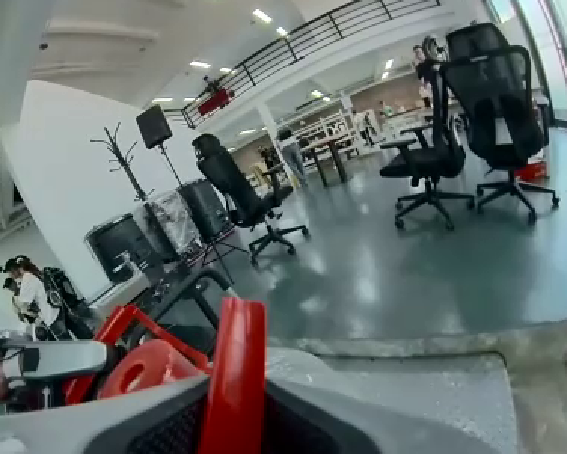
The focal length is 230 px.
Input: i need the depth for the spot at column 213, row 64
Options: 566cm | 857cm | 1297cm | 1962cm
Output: 566cm
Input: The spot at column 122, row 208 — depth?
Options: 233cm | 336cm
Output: 233cm
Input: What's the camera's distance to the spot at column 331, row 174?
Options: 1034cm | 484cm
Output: 484cm
